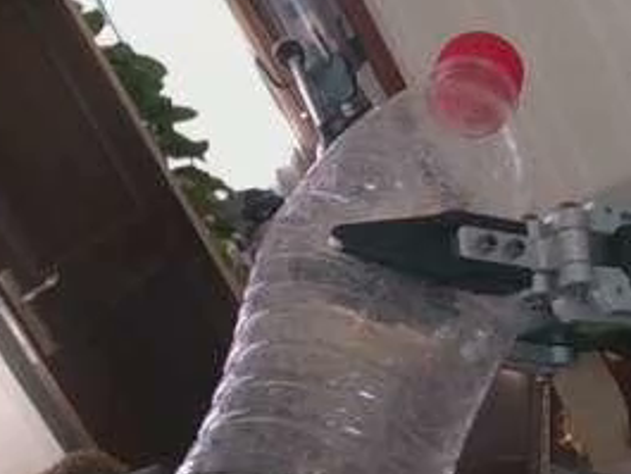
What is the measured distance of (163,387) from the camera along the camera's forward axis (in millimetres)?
2578

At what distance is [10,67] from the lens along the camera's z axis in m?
2.54

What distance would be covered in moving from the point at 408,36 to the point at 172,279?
3.175 ft

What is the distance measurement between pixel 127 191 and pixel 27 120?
36.4 centimetres

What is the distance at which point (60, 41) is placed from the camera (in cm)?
273.9

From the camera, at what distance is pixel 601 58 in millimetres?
2464

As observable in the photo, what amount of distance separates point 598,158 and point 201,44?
2157 millimetres

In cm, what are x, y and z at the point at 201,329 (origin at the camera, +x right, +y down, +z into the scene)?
(-34.3, 28.0, 280.3)

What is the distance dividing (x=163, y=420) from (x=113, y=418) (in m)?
0.18

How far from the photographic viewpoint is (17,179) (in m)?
2.40

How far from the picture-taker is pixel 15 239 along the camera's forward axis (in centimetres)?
232.4

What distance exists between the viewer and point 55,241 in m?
2.43

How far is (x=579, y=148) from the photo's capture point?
255.2cm

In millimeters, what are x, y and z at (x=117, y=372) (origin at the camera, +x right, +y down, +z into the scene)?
(-520, 358, 2450)

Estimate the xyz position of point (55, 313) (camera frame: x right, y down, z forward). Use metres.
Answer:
(-0.653, 0.193, 2.347)

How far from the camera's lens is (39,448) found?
7.810 feet
